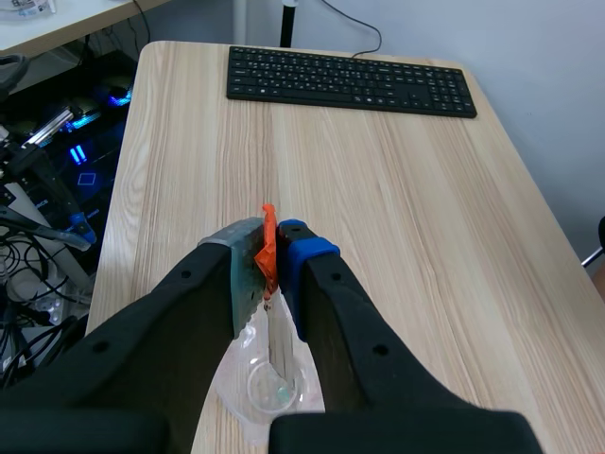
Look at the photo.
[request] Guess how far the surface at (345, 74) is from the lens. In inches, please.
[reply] 24.4 inches
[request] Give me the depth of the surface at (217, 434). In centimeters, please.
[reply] 32.7 centimeters
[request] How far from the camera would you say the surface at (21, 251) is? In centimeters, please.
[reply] 108.1 centimeters
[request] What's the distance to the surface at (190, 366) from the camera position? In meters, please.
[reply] 0.084 meters
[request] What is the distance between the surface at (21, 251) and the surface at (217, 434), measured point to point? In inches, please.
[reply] 42.7 inches
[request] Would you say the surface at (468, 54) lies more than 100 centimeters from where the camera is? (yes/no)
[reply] no
